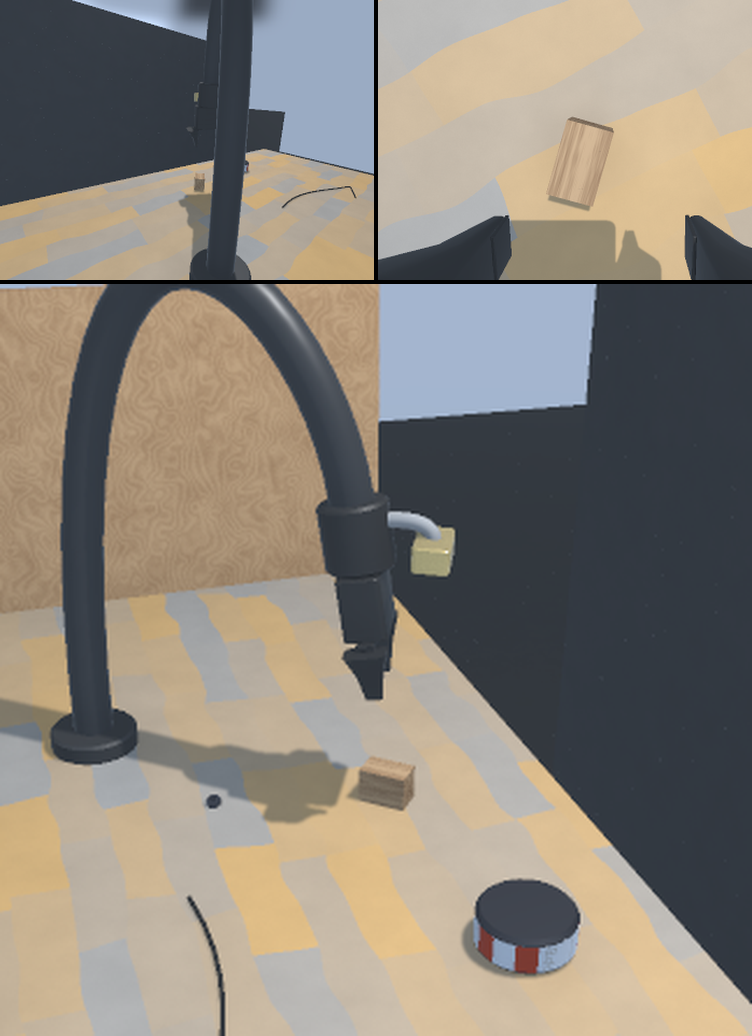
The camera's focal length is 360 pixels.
Seen from the camera, the block near (580,161) lies at a depth of 8.8 in.
Seen from the camera, the spot at (746,159) lies at a depth of 9.6 in.
Seen from the camera, the spot at (592,201) lies at a depth of 8.8 in.
Seen from the camera, the spot at (502,120) lies at a depth of 10.3 in.
Seen from the camera, the spot at (497,12) lies at a depth of 9.9 in.
Seen from the camera, the spot at (516,102) lies at a depth of 10.2 in.
Measured from the camera, the spot at (678,191) is 10.0 in away.
